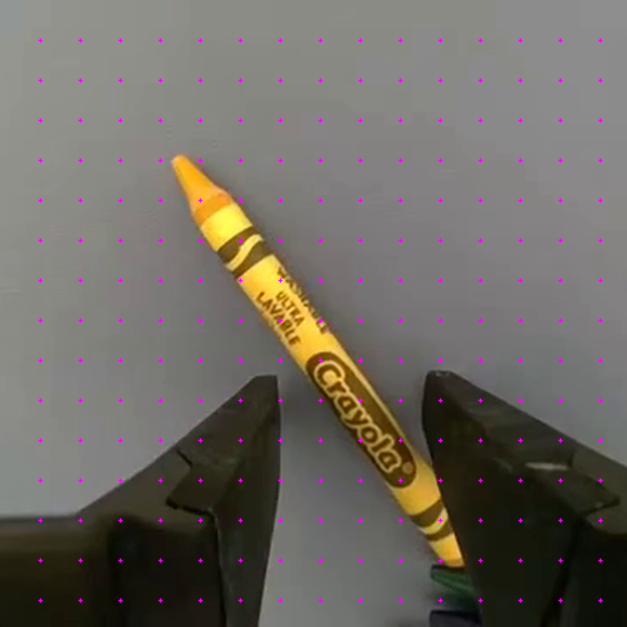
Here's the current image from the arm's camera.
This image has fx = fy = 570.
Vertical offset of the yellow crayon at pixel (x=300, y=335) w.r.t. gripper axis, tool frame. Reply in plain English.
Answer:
I'd say 0.7 inches up.
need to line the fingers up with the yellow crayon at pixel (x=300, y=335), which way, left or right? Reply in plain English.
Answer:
Hmm, left.
